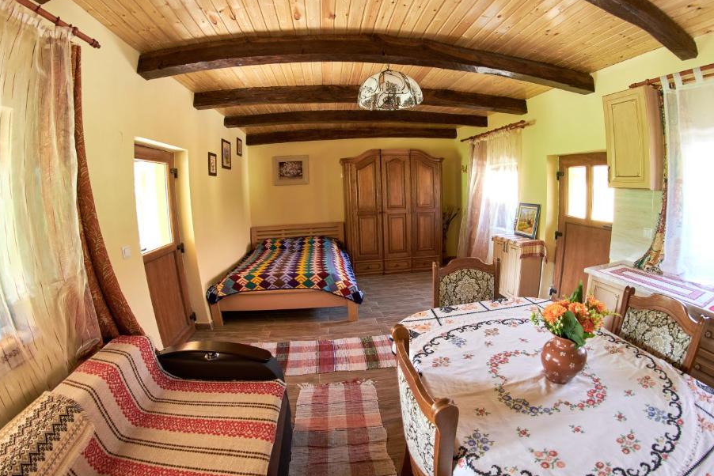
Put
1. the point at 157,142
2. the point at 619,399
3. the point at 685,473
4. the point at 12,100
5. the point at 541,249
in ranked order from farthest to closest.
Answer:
1. the point at 541,249
2. the point at 157,142
3. the point at 12,100
4. the point at 619,399
5. the point at 685,473

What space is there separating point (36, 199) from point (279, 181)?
13.2ft

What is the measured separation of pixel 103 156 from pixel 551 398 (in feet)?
8.22

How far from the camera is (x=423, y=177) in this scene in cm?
501

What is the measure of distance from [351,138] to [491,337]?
4.34 metres

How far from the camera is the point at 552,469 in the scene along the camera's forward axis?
2.68 feet

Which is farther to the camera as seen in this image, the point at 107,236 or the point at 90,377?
the point at 107,236

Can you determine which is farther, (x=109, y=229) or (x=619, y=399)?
(x=109, y=229)

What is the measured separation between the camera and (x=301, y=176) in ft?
17.5

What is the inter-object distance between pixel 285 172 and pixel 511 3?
4.19 meters

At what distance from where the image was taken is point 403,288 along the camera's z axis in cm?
441

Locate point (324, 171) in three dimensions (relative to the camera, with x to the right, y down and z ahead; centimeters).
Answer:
(-51, -111, 537)

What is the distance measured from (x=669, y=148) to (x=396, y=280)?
3.34m

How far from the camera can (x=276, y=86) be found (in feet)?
9.99

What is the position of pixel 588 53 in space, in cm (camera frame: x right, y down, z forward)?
(173, -138, 226)

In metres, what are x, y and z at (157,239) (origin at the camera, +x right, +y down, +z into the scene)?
(-1.73, 0.01, 2.91)

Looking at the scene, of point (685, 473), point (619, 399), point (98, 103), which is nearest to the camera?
point (685, 473)

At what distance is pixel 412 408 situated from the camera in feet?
3.17

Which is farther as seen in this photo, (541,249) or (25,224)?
(541,249)

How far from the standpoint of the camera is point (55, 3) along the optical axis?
1.56 meters

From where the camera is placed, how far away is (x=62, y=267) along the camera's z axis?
1.47 m

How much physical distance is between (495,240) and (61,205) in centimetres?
386

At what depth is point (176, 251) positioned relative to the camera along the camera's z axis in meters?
3.13
